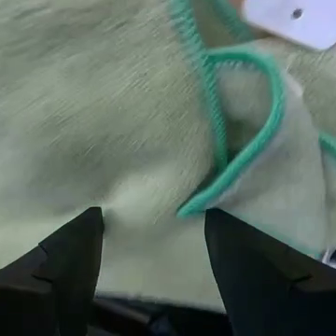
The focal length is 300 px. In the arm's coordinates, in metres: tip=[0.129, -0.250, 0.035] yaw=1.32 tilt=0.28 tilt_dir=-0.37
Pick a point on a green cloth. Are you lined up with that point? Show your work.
Green cloth: at (110, 112)
Where the gripper would land: (157, 222)
Offset right in the image ≈ -0.017 m
Offset up in the image ≈ 0.037 m
Image right, in the arm's axes = (cos(yaw), sin(yaw)) = (cos(1.32), sin(1.32)) = (0.248, 0.969)
Image up, in the arm's axes = (-sin(yaw), cos(yaw)) = (-0.969, 0.248)
Move = offset right · image right + offset up · image up = -0.017 · (0.248, 0.969) + 0.037 · (-0.969, 0.248) = (-0.040, -0.007) m
Goal = tip + move = (0.129, -0.250) + (-0.040, -0.007) = (0.089, -0.257) m
Distance to move = √((-0.040)² + (-0.007)²) = 0.041 m
Lined up (within 0.02 m)? 0.041 ≥ 0.02, so no
